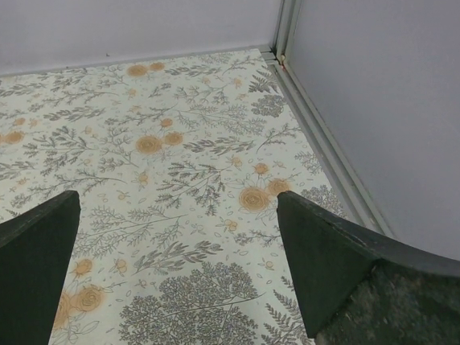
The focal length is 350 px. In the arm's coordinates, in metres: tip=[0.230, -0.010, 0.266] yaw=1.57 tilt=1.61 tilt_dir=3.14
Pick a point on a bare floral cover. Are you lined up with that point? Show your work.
Bare floral cover: at (167, 136)
Going straight down, the gripper lands: below the picture
Offset right in the picture: about -0.030 m
Offset up in the picture: about 0.305 m
Picture right, in the arm's axes = (cos(yaw), sin(yaw)) = (cos(1.57), sin(1.57)) = (0.001, 1.000)
Picture up, in the arm's axes = (-sin(yaw), cos(yaw)) = (-1.000, 0.001)
Move = offset right * picture right + offset up * picture up = -0.030 * (0.001, 1.000) + 0.305 * (-1.000, 0.001) = (-0.305, -0.030) m
New position = tip + move = (0.230, -0.010) + (-0.305, -0.030) = (-0.075, -0.040) m
Length of the move = sqrt((-0.305)^2 + (-0.030)^2) = 0.306 m
Lined up (within 0.02 m)? 0.306 >= 0.02, so no
